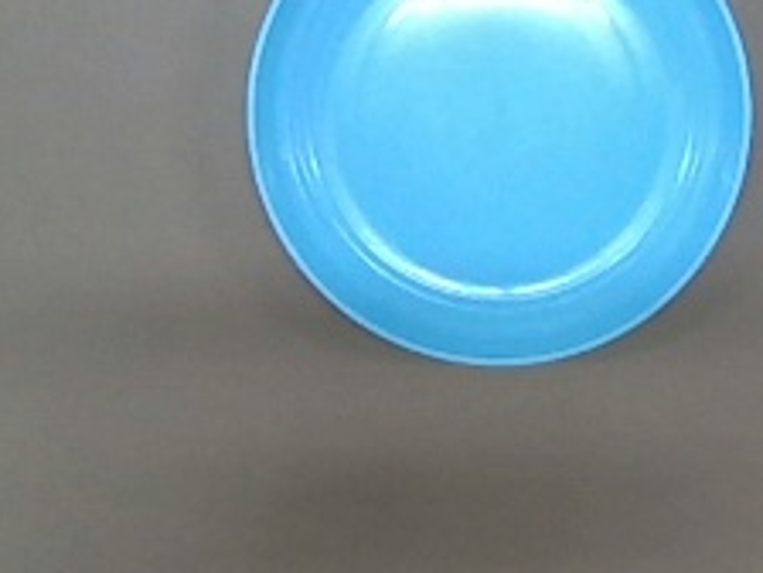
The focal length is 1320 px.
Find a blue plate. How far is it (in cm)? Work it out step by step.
Location: (502, 69)
Edges: (250, 114), (751, 114)
Apparent size = 751 − 250 = 501 px
True size ≈ 19.8 cm
Depth = focal length × true size / apparent size = 1320 × 19.8 / 501 = 52.2 cm
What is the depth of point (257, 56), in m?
0.510
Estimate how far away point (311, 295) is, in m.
0.554
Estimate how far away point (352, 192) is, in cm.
54.0
